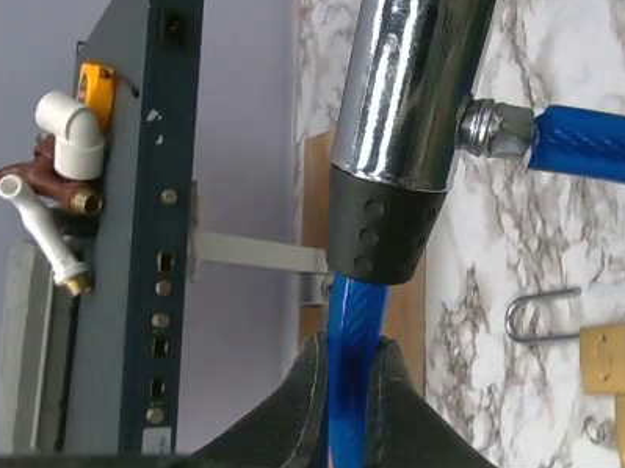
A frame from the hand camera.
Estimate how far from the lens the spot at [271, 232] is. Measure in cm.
89.1 cm
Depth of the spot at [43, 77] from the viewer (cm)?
73.3 cm
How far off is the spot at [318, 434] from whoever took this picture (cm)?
10.4 cm
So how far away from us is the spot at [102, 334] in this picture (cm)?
50.1 cm
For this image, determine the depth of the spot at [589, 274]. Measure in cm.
50.6 cm
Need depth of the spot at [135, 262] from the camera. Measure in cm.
45.9 cm
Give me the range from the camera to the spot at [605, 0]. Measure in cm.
53.4 cm
